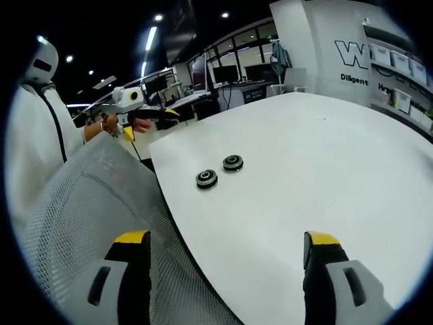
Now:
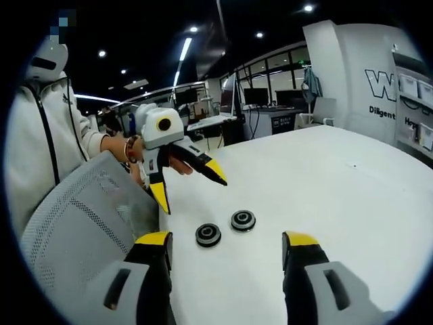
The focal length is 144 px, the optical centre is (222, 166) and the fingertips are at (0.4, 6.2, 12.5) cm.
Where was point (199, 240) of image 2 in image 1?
[199, 183]
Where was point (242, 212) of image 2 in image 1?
[231, 156]
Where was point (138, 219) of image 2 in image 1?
[140, 185]
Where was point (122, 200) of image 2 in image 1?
[123, 171]
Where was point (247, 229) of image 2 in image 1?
[236, 168]
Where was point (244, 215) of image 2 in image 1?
[233, 158]
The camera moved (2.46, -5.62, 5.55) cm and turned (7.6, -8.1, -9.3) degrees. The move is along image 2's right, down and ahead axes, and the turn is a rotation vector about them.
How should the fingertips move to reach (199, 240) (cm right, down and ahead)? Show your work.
In image 1: (199, 183)
Lens distortion: too large to triangulate
Estimated depth ~ 20.8 cm
Right of the camera ~ -3.8 cm
Down from the camera ~ 12.1 cm
From the fingertips = (right, down, depth) - fingertips = (-3.8, 12.1, 20.8) - (0.4, 6.2, 12.5) = (-4.2, 5.9, 8.3) cm
Is that point where the fingertips would close? no
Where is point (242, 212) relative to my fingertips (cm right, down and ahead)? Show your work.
In image 1: (231, 156)
Lens distortion: small
With the camera's turn undone = (231, 156) rotated by (-7.6, 8.1, 9.3) degrees = (252, 178)
Disparity in y = 178 - 212 = -34 px
Pixels from centre = 178 - 166 = 12 px
Depth = (focal length * move down - pixels from centre * move ahead) / disparity = (144 * (-5.62) - 12 * 5.55) / (-34) = (-809.28 - 66.6) / (-34) = -875.88 / (-34) = 25.8 cm
Right of the camera ~ 3.7 cm
Down from the camera ~ 8.7 cm
From the fingertips = (right, down, depth) - fingertips = (3.7, 8.7, 25.8) - (0.4, 6.2, 12.5) = (3.3, 2.5, 13.3) cm
Is that point where the fingertips would close? no
